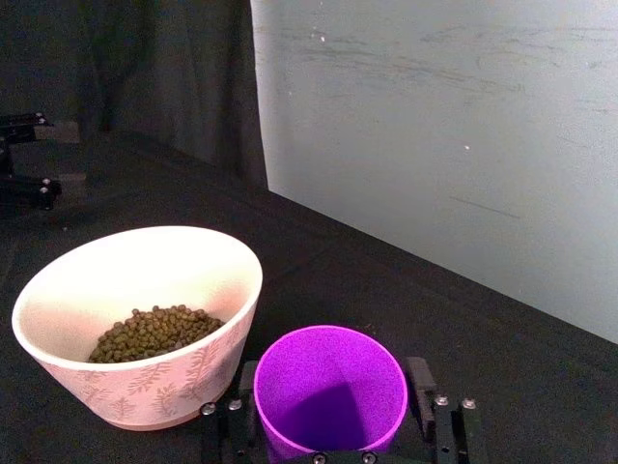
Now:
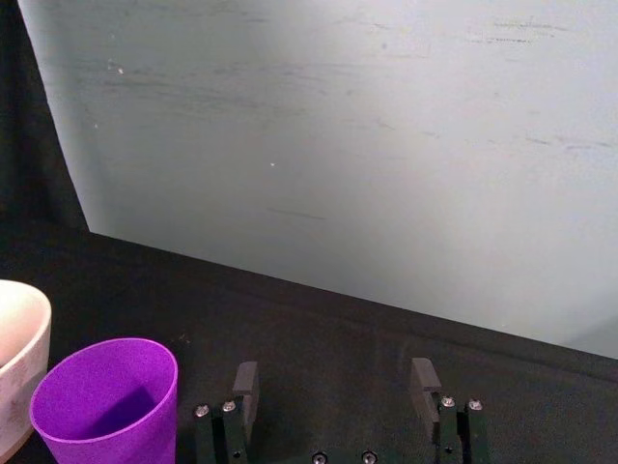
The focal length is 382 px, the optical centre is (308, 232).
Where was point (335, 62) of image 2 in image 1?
[584, 25]
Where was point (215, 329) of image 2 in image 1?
[400, 325]
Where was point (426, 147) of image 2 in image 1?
out of view
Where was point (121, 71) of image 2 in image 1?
[323, 38]
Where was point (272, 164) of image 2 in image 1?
[468, 147]
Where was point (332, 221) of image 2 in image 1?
[529, 222]
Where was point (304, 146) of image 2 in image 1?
[513, 130]
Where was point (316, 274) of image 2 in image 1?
[493, 277]
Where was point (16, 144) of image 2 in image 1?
[225, 106]
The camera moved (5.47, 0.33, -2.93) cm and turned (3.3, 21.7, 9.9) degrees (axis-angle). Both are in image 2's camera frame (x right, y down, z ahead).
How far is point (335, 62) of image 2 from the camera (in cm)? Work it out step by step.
Same point in image 1: (584, 25)
Lens distortion: small
Without the rotation = (584, 25) rotated by (-3.3, -21.7, -9.9) degrees = (372, 56)
Parallax in x = 372 - 335 = 37 px
Pixels from centre = 372 - 308 = 64 px
Depth = (focal length · move right - pixels from centre · move ahead) / parallax = (382 · 5.47 - 64 · (-2.93)) / 37 = (2089.54 - (-187.52)) / 37 = 2277.06 / 37 = 61.5 cm
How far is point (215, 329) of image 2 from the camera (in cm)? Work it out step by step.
Same point in image 1: (400, 325)
Lens distortion: small
Without the rotation = (400, 325) rotated by (-3.3, -21.7, -9.9) degrees = (271, 341)
Parallax in x = 271 - 215 = 56 px
Pixels from centre = 271 - 308 = -37 px
Depth = (focal length · move right - pixels from centre · move ahead) / parallax = (382 · 5.47 - (-37) · (-2.93)) / 56 = (2089.54 - 108.41) / 56 = 1981.13 / 56 = 35.4 cm
